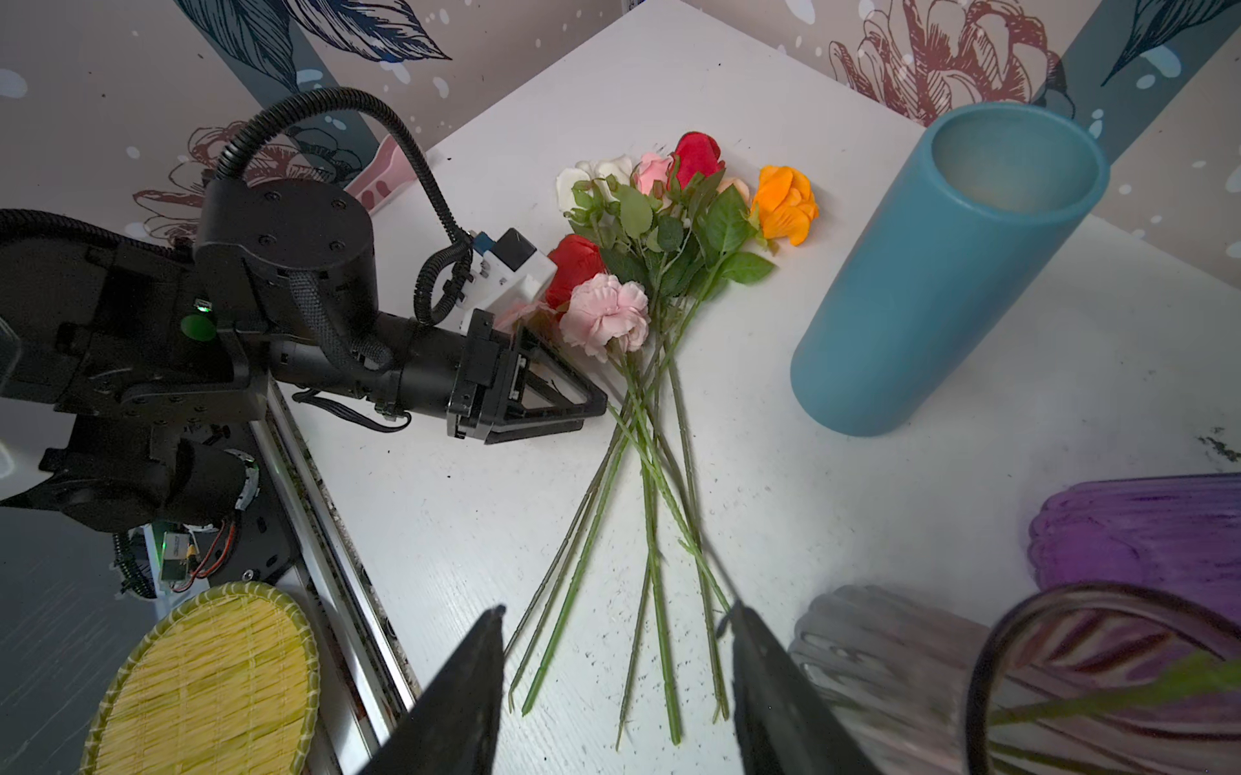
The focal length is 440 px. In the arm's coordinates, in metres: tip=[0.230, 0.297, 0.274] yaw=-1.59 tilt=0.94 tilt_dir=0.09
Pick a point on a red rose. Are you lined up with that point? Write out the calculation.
Red rose: pixel (575, 256)
Going straight down, the gripper lands at: (664, 617)
Gap right in the picture ≈ -0.066 m
Gap up in the picture ≈ 0.281 m
Picture right, in the arm's axes = (cos(yaw), sin(yaw)) = (cos(-1.59), sin(-1.59)) = (-0.019, -1.000)
Picture up, in the arm's axes = (-sin(yaw), cos(yaw)) = (1.000, -0.019)
Move = gap right · picture right + gap up · picture up = -0.066 · (-0.019, -1.000) + 0.281 · (1.000, -0.019) = (0.282, 0.061) m
Target = tip + move = (0.230, 0.297) + (0.282, 0.061) = (0.512, 0.358) m
Length of the move = √(0.282² + 0.061²) = 0.289 m
Lined up (within 0.02 m)? 0.289 ≥ 0.02, so no
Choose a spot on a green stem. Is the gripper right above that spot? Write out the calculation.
Green stem: pixel (579, 571)
Going straight down, the gripper lands at: (664, 617)
Gap right in the picture ≈ -0.066 m
Gap up in the picture ≈ 0.030 m
Picture right, in the arm's axes = (cos(yaw), sin(yaw)) = (cos(-1.59), sin(-1.59)) = (-0.019, -1.000)
Picture up, in the arm's axes = (-sin(yaw), cos(yaw)) = (1.000, -0.019)
Move = gap right · picture right + gap up · picture up = -0.066 · (-0.019, -1.000) + 0.030 · (1.000, -0.019) = (0.031, 0.065) m
Target = tip + move = (0.230, 0.297) + (0.031, 0.065) = (0.261, 0.362) m
Length of the move = √(0.031² + 0.065²) = 0.072 m
Lined up (within 0.02 m)? 0.072 ≥ 0.02, so no
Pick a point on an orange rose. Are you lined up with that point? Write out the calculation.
Orange rose: pixel (786, 208)
Going straight down, the gripper lands at: (664, 617)
Gap right in the picture ≈ 0.132 m
Gap up in the picture ≈ 0.321 m
Picture right, in the arm's axes = (cos(yaw), sin(yaw)) = (cos(-1.59), sin(-1.59)) = (-0.019, -1.000)
Picture up, in the arm's axes = (-sin(yaw), cos(yaw)) = (1.000, -0.019)
Move = gap right · picture right + gap up · picture up = 0.132 · (-0.019, -1.000) + 0.321 · (1.000, -0.019) = (0.318, -0.138) m
Target = tip + move = (0.230, 0.297) + (0.318, -0.138) = (0.548, 0.159) m
Length of the move = √(0.318² + (-0.138)²) = 0.347 m
Lined up (within 0.02 m)? 0.347 ≥ 0.02, so no
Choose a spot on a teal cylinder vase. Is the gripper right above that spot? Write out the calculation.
Teal cylinder vase: pixel (1002, 181)
Going straight down, the gripper lands at: (664, 617)
Gap right in the picture ≈ 0.184 m
Gap up in the picture ≈ 0.182 m
Picture right, in the arm's axes = (cos(yaw), sin(yaw)) = (cos(-1.59), sin(-1.59)) = (-0.019, -1.000)
Picture up, in the arm's axes = (-sin(yaw), cos(yaw)) = (1.000, -0.019)
Move = gap right · picture right + gap up · picture up = 0.184 · (-0.019, -1.000) + 0.182 · (1.000, -0.019) = (0.179, -0.187) m
Target = tip + move = (0.230, 0.297) + (0.179, -0.187) = (0.409, 0.110) m
Length of the move = √(0.179² + (-0.187)²) = 0.259 m
Lined up (within 0.02 m)? 0.259 ≥ 0.02, so no
